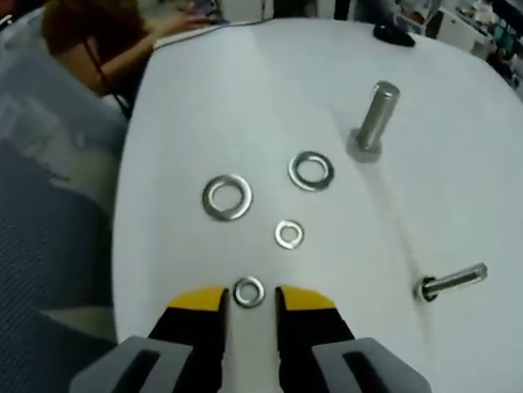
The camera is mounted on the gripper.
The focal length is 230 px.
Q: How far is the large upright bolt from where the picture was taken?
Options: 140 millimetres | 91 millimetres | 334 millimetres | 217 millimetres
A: 140 millimetres
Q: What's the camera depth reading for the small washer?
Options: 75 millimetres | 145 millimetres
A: 145 millimetres
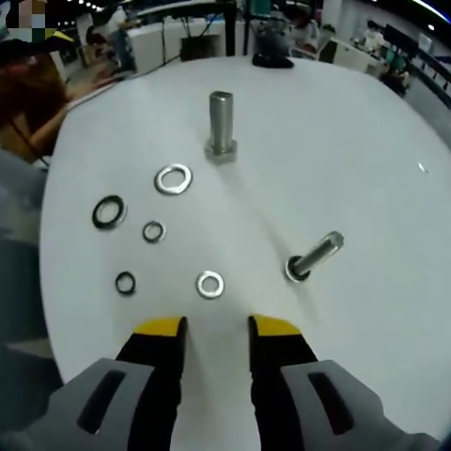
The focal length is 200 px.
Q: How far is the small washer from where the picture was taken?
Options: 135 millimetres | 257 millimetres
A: 135 millimetres
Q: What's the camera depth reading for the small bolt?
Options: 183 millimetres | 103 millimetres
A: 103 millimetres
